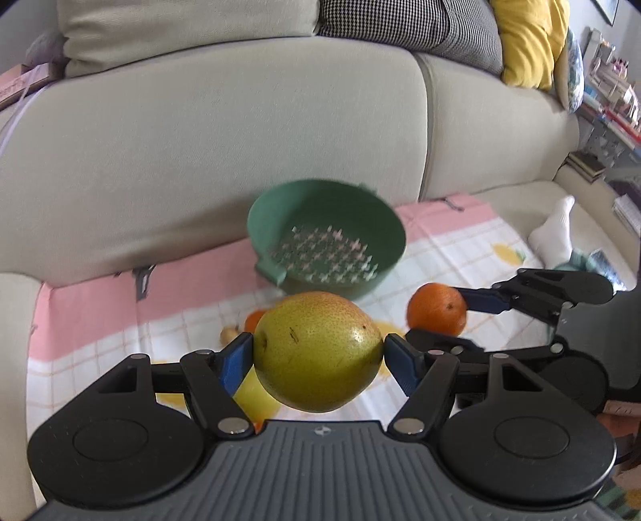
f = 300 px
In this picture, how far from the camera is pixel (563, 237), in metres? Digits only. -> 0.466
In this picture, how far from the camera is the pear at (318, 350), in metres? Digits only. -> 0.119
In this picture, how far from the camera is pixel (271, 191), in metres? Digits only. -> 0.387
